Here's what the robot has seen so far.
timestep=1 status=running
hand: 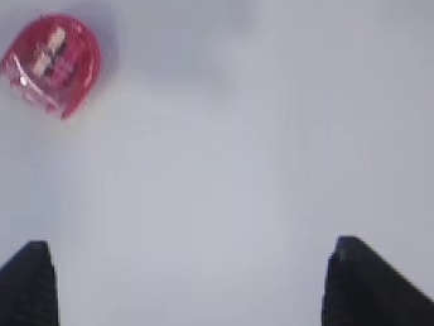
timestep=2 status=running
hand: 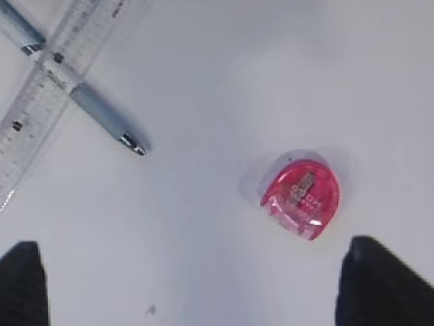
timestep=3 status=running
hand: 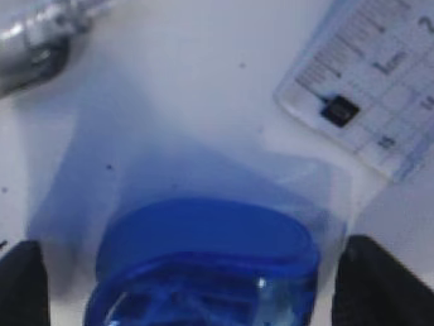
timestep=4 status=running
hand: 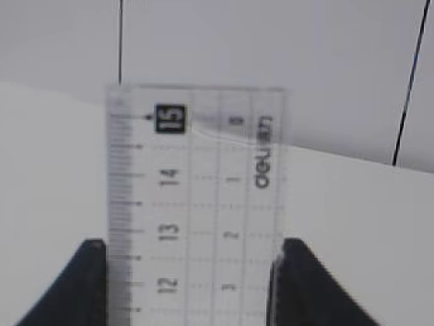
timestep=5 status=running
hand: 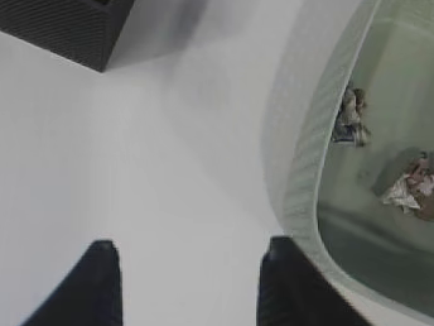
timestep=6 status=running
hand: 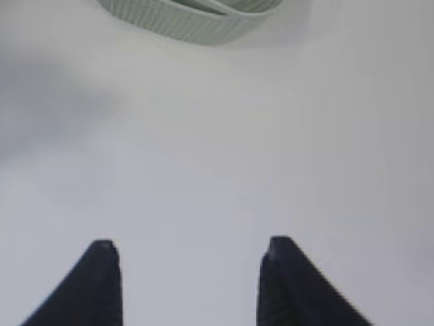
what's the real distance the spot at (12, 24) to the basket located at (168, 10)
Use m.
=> 0.125
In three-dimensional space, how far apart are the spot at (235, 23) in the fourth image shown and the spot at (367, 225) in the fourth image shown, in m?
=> 0.340
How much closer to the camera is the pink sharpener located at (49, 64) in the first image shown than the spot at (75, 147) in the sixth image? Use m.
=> 0.201
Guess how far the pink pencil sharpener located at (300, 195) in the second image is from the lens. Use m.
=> 0.341
